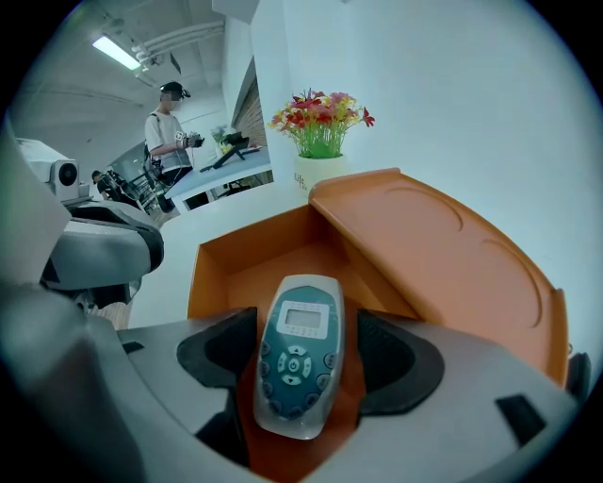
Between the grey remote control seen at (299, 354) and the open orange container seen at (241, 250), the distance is 110 millimeters.
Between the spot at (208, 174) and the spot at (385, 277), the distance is 1002 millimeters.
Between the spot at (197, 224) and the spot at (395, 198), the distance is 350 millimeters.
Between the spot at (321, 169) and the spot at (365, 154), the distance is 261 millimeters.
